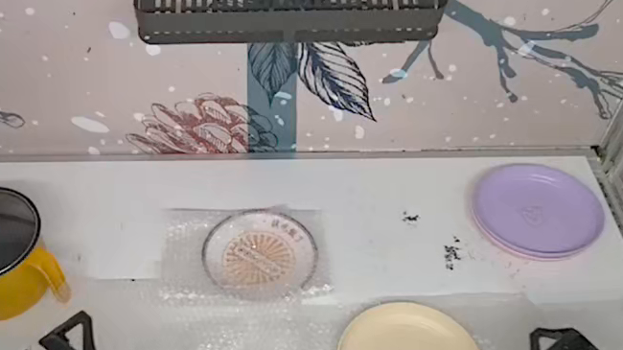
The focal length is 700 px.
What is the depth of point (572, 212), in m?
1.14
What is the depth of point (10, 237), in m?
0.96
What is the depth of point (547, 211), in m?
1.14
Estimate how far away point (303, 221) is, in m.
1.13
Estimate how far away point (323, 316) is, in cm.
101.2
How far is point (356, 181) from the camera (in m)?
1.23
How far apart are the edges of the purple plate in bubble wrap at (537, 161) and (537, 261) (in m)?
0.20
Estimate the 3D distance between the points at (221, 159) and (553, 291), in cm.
58.9
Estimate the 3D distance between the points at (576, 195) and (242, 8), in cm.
62.4
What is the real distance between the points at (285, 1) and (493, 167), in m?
0.47
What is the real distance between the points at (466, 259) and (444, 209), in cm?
9.7
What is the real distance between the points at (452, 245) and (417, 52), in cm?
31.6
